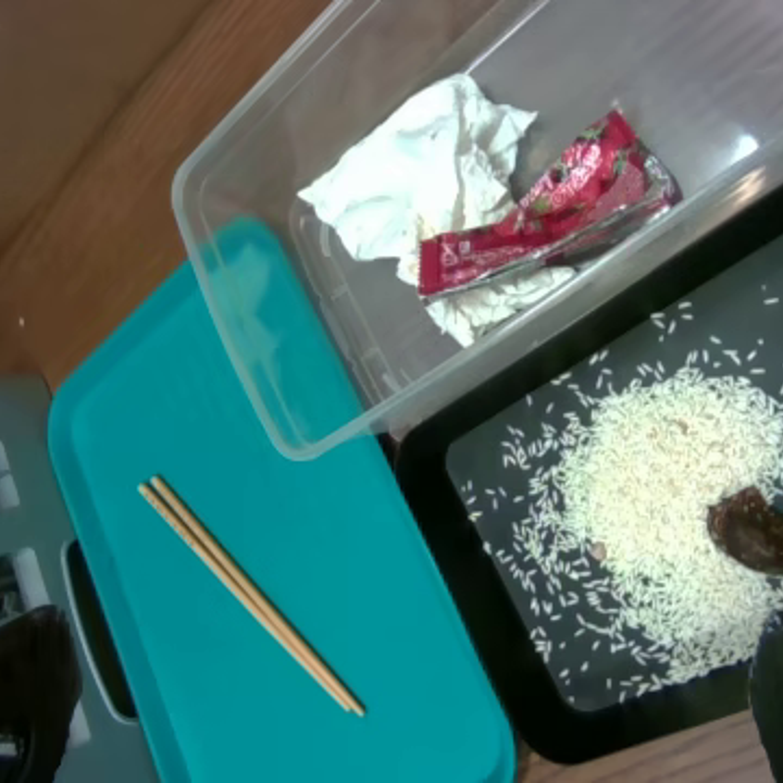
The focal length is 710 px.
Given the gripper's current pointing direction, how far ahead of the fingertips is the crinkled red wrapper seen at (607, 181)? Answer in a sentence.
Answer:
Moving straight along its axis, the tool tip reaches the level of the crinkled red wrapper seen at (607, 181) after 29.1 cm.
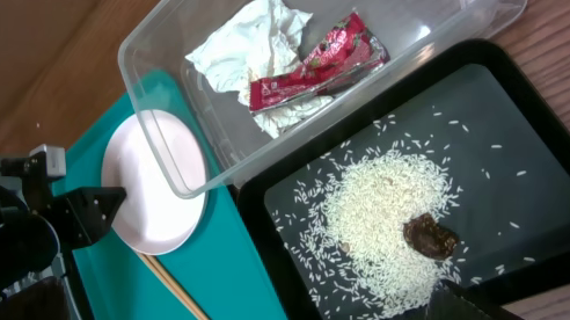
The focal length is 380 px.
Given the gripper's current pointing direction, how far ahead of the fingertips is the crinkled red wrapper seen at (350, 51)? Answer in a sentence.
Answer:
Moving straight along its axis, the tool tip reaches the level of the crinkled red wrapper seen at (350, 51) after 29.0 cm.
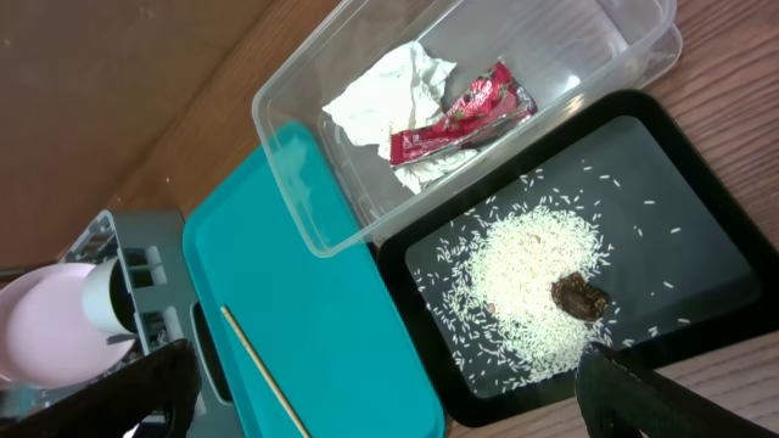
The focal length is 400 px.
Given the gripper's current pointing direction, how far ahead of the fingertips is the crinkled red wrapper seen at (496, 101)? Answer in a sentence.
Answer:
Moving straight along its axis, the tool tip reaches the level of the crinkled red wrapper seen at (496, 101) after 29.1 cm.
